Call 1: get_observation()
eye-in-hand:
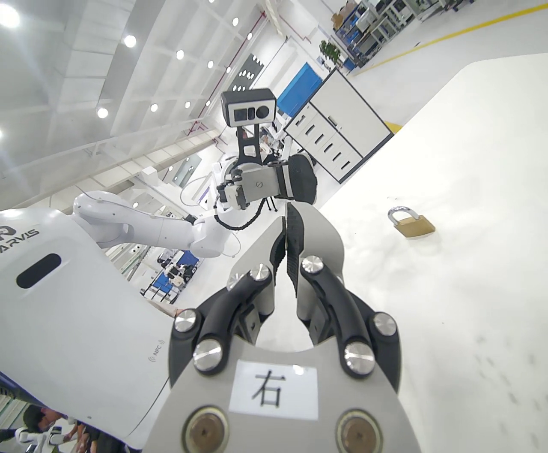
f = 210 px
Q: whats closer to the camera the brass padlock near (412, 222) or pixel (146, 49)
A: the brass padlock near (412, 222)
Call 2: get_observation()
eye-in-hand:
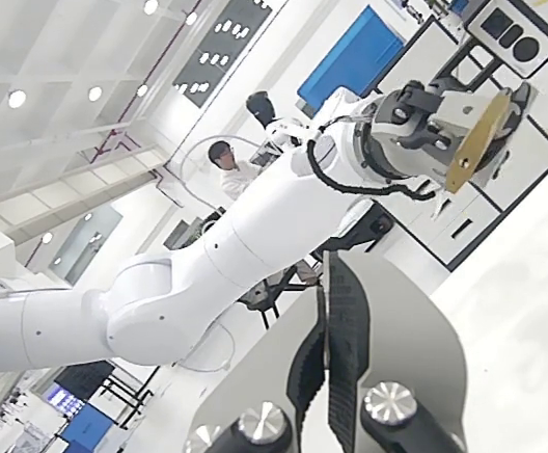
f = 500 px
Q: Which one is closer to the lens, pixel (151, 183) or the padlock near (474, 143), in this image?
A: the padlock near (474, 143)
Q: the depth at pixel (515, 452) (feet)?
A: 1 foot
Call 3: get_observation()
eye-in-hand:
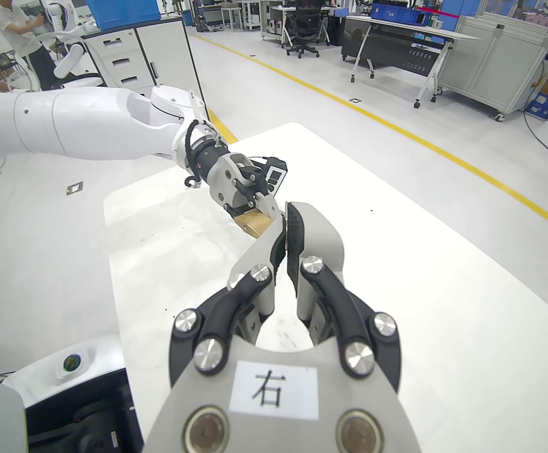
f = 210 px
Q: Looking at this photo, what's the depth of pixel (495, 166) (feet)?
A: 5 feet
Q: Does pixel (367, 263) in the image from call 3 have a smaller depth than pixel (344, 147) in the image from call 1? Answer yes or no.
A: yes
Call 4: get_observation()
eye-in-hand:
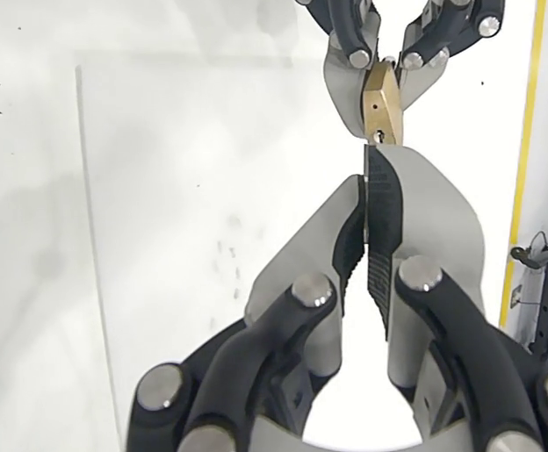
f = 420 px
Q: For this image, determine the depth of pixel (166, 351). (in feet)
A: 1 foot
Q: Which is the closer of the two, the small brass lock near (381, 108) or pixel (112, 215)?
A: the small brass lock near (381, 108)
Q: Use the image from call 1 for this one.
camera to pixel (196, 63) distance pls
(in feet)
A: 16 feet
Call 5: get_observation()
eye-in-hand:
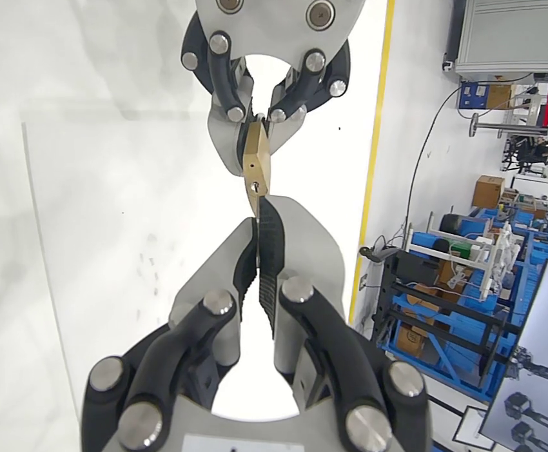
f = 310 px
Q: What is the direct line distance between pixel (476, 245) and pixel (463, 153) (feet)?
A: 5 feet
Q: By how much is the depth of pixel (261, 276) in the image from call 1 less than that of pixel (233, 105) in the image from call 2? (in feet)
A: 22 feet
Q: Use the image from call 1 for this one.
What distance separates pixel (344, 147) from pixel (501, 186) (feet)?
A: 7 feet
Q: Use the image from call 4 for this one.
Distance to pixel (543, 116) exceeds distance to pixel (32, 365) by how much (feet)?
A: 6 feet
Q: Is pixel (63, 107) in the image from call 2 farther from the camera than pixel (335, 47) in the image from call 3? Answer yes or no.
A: yes
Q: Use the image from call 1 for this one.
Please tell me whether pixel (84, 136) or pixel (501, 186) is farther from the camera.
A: pixel (84, 136)
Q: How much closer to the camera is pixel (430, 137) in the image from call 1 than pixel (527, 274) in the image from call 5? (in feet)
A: 11 feet
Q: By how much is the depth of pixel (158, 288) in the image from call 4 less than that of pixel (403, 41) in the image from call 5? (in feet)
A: 6 feet
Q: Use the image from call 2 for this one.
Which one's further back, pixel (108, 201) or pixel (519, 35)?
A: pixel (108, 201)
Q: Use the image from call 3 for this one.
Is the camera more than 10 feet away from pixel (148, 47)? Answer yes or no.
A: no
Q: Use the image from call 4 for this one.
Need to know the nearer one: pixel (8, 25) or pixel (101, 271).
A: pixel (8, 25)
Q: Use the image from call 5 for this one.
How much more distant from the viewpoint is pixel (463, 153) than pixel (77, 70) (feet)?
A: 13 feet
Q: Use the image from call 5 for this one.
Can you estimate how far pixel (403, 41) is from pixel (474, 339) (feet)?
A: 8 feet
